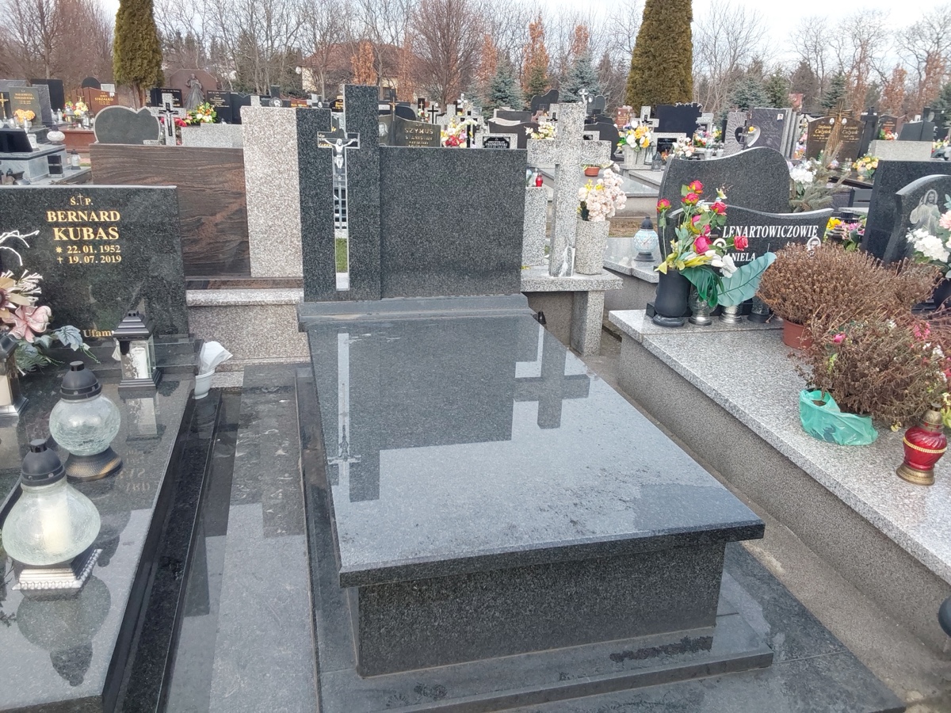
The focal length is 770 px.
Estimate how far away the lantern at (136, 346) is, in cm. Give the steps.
Edges: (131, 310), (140, 390)
Real size ~ 30.3 cm
Size in pixels = sqrt((140 - 131)**2 + (390 - 310)**2) = 81 px
Depth = focal length * real size / size in pixels = 770 * 30.3 / 81 = 288.0 cm
